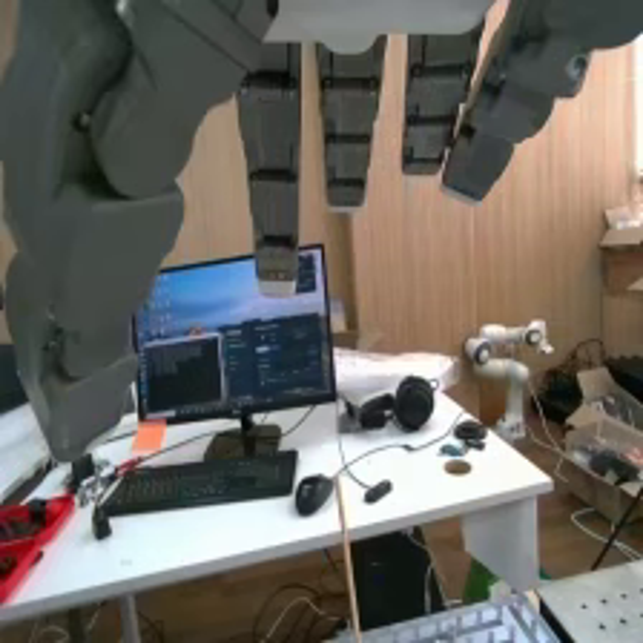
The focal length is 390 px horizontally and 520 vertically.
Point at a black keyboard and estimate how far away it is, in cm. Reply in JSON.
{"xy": [265, 477], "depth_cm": 90.6}
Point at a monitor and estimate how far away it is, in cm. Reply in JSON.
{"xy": [208, 345], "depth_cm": 107.5}
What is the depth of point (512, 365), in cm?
260.5
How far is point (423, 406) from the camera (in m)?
1.043
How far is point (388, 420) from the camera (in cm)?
112.3
